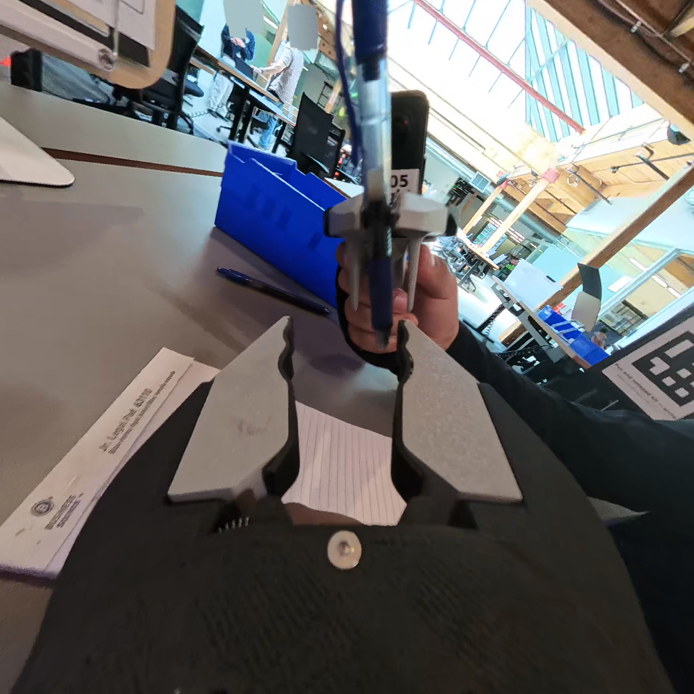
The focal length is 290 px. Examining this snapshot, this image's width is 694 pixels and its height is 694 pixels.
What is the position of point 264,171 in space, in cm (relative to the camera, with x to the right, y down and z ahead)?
(-9.6, -20.5, 34.0)

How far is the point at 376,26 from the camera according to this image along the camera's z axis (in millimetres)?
81

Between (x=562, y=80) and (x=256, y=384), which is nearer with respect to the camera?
(x=256, y=384)

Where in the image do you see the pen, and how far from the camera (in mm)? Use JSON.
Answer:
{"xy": [379, 296], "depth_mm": 134}

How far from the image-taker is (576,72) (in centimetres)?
419.0

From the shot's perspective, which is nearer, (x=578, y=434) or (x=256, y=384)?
(x=256, y=384)

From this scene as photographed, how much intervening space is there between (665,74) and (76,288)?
16.550 feet

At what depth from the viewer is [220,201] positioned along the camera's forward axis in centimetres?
37.5

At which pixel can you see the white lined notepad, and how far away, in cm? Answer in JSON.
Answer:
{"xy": [338, 462], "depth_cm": 21.8}

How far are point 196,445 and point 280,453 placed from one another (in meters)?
0.02

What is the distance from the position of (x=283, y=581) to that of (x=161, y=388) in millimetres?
176

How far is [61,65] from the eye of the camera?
270.6cm

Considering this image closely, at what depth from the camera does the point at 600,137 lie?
460.2cm

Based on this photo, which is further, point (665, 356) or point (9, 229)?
point (665, 356)

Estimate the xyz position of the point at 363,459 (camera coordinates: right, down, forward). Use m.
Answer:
(0.013, 0.090, 0.233)

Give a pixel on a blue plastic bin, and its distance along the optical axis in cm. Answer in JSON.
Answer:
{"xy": [278, 218], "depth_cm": 36.5}

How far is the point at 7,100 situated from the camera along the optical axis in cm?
34.3

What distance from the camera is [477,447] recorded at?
7.2cm

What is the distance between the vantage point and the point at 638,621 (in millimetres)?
45
